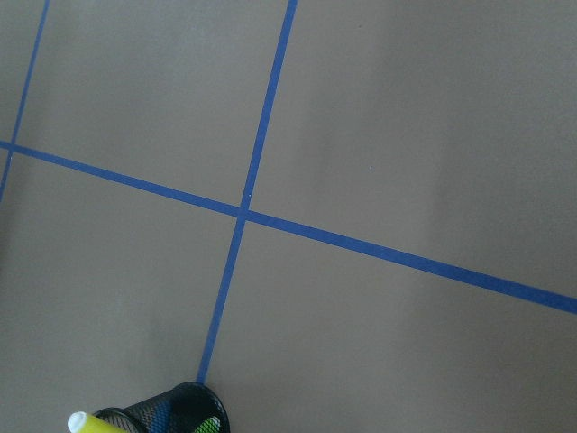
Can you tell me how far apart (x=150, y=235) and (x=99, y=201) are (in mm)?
91

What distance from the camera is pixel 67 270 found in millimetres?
498

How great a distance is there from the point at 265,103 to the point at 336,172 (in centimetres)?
10.3

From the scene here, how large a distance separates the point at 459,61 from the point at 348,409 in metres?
0.29

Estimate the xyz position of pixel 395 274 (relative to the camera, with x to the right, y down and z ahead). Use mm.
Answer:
(84, 47, 329)

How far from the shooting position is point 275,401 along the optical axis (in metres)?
0.36

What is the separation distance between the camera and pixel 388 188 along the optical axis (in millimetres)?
339

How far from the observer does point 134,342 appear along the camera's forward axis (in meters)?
0.44

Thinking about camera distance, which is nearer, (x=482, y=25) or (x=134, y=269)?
(x=482, y=25)

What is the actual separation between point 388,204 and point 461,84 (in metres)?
0.11

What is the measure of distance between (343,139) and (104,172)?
29.4 centimetres

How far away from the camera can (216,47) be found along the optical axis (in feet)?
1.42

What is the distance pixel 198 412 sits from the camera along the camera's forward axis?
0.37 metres

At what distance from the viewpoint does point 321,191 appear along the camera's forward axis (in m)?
0.36

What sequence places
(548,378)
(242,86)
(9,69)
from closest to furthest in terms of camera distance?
(548,378), (242,86), (9,69)

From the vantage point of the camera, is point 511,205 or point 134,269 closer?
point 511,205

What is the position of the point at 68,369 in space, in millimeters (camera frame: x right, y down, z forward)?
(-255, 179, 481)

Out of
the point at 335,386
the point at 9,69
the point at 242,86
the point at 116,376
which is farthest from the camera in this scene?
the point at 9,69

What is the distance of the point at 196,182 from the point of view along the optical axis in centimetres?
42.6

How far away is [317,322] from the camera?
353mm

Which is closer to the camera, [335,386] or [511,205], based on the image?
[511,205]

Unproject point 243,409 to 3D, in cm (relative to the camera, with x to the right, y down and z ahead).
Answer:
(-4.1, 17.6, 37.7)

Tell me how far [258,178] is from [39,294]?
1.101ft
